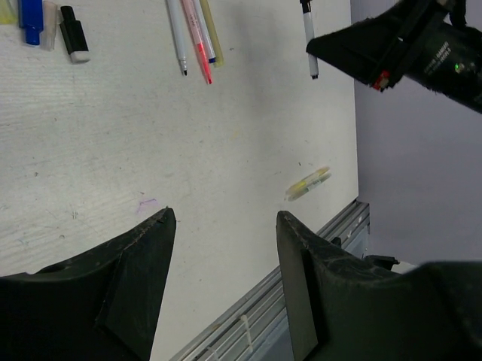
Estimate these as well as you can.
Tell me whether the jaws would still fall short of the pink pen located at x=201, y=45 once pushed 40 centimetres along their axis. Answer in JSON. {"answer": false}
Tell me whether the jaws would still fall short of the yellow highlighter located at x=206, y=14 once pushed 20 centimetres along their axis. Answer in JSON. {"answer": true}
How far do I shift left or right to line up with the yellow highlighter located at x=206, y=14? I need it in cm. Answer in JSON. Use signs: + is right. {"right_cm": -2.9}
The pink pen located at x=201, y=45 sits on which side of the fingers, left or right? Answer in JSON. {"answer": "left"}
